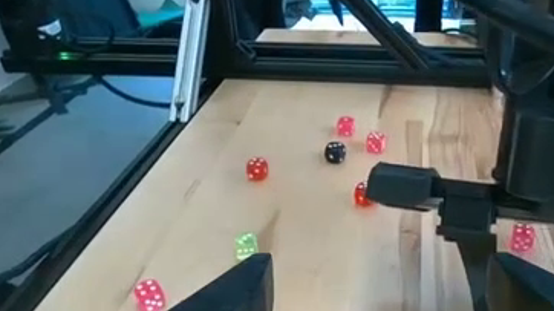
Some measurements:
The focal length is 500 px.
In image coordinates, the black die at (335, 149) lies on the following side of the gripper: left.
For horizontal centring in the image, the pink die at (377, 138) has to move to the left.
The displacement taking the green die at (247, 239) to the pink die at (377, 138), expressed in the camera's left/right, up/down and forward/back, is 9.3cm right, 7.6cm up and 10.3cm forward.
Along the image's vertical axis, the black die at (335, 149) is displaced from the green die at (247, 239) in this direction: up.
